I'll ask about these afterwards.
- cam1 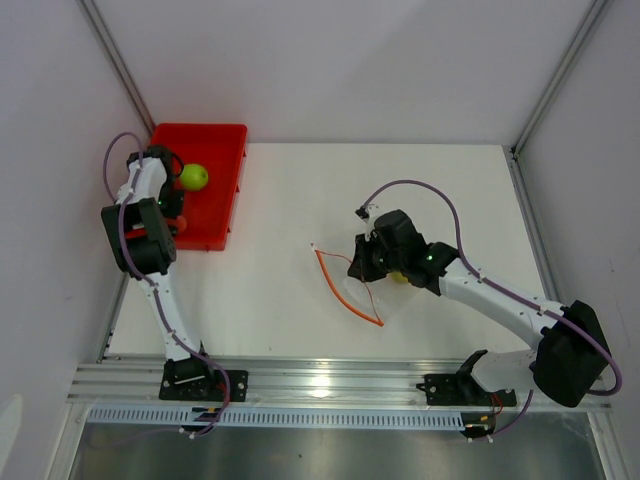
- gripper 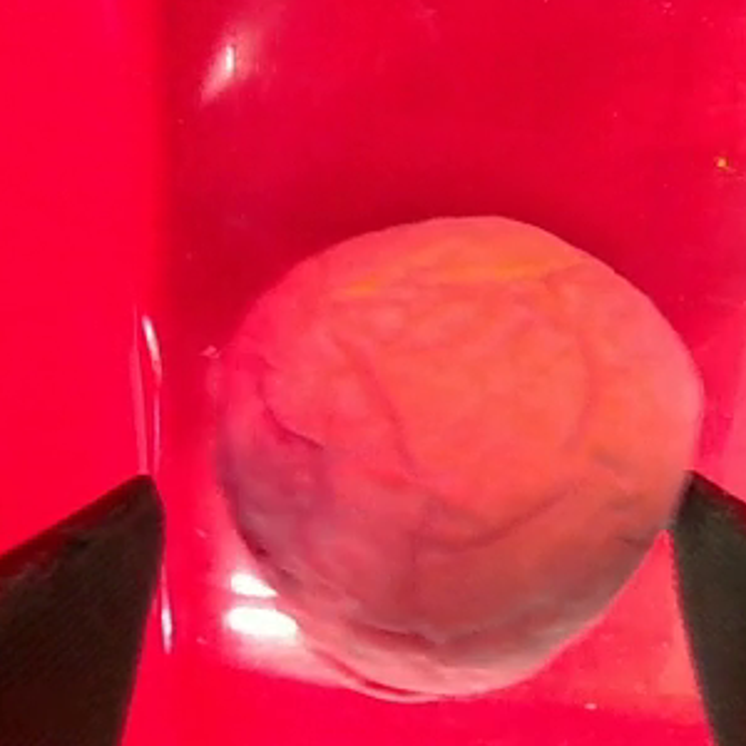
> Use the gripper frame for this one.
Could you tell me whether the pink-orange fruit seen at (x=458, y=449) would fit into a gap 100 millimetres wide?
yep
